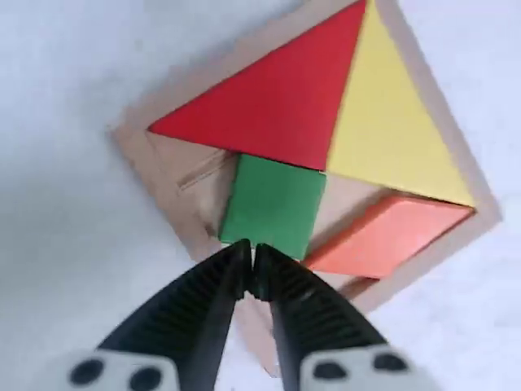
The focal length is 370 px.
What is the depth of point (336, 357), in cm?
7.5
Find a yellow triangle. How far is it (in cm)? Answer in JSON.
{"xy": [387, 123], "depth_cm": 14.8}
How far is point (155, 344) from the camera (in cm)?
8.2
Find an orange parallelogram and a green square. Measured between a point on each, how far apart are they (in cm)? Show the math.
Orange parallelogram: at (382, 236), depth ≈ 15.3 cm
Green square: at (272, 203), depth ≈ 14.4 cm
Gap in the image plane ≈ 4.8 cm
Depth gap = 15.3 − 14.4 = 0.9 cm
Distance = √(gap in the image plane² + depth gap²) = √(4.8² + 0.9²) = 4.9 cm
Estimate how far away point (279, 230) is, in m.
0.15
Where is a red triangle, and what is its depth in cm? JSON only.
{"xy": [278, 98], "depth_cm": 14.1}
